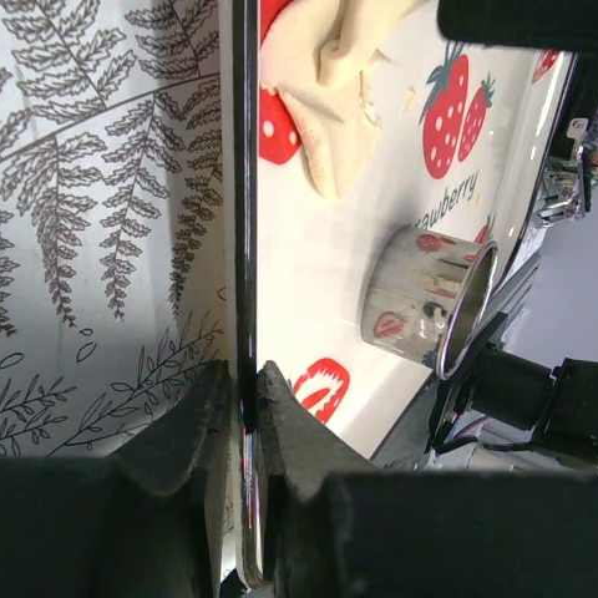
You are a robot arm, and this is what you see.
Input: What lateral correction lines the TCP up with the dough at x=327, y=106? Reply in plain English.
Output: About 2.3 cm right, I think.
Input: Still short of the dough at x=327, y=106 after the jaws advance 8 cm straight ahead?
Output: No.
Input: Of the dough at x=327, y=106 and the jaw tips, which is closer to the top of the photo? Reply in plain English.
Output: The dough at x=327, y=106 is closer to the top edge than the jaw tips.
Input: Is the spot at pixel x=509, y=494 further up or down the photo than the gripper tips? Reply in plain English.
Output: The spot at pixel x=509, y=494 is further down in the photo.
